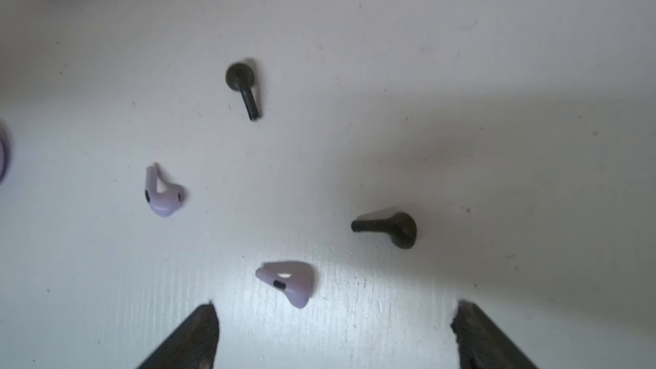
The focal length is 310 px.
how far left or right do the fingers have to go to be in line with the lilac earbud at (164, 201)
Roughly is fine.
99 mm to the left
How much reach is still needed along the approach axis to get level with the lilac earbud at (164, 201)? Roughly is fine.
88 mm
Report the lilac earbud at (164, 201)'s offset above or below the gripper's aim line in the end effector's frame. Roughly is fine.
23 mm down
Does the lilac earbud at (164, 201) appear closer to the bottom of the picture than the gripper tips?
no
